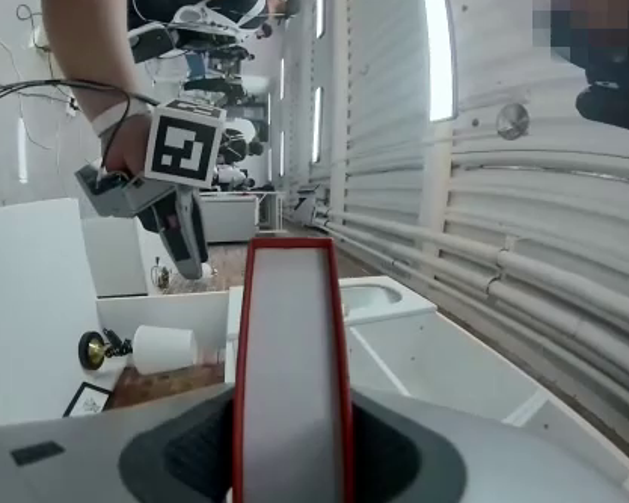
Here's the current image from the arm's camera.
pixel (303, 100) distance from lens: 427.1 cm
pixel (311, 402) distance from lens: 8.6 cm
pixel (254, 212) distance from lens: 282.8 cm
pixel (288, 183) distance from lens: 512.6 cm
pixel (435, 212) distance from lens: 174.0 cm
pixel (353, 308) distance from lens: 66.6 cm
